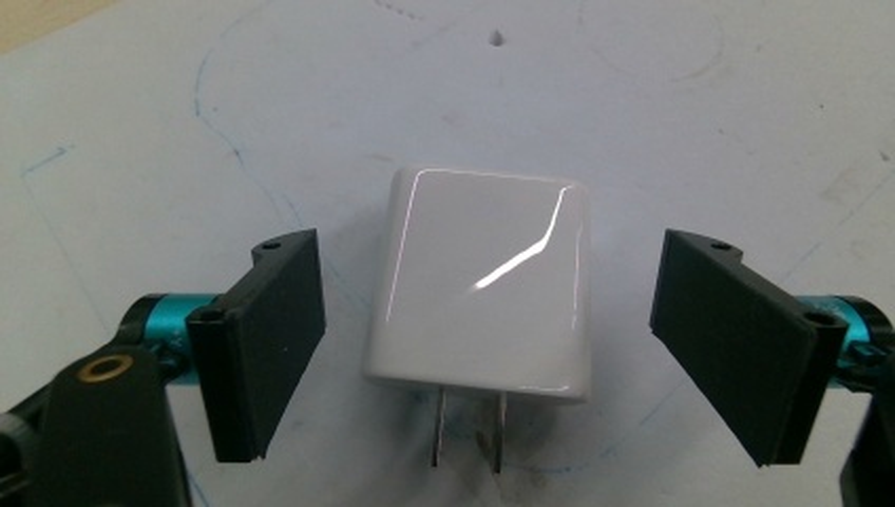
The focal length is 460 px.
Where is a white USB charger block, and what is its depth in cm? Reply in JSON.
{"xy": [482, 294], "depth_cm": 9.9}
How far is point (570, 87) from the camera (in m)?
0.15
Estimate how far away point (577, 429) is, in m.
0.11
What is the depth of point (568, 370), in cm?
9.3
